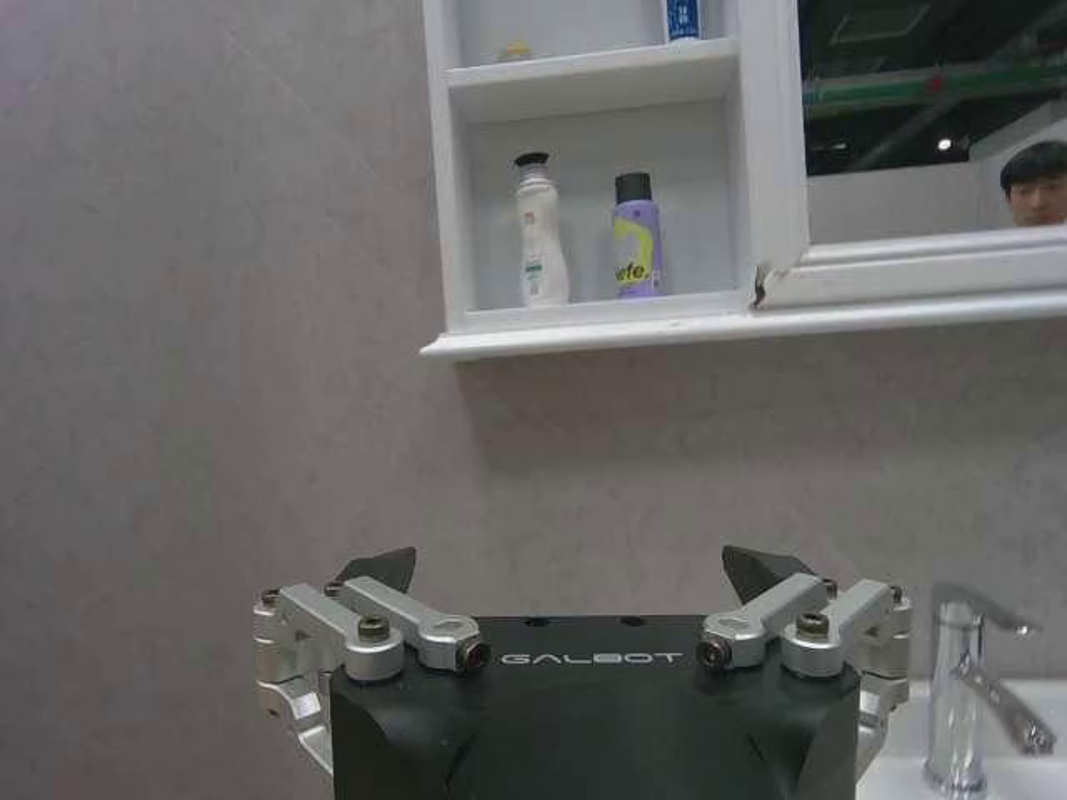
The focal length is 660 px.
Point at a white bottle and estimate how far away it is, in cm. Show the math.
Position in the image: (546, 282)
Edges: (538, 153), (546, 306)
Apparent span = √((546 − 538)² + (306 − 153)²) = 153 px
True span ≈ 14.6 cm
Depth = focal length × true span / apparent span = 660 × 14.6 / 153 = 63.0 cm
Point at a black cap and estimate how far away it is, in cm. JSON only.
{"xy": [636, 184], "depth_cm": 60.6}
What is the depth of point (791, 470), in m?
0.675
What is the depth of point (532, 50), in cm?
67.2
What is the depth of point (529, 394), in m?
0.699
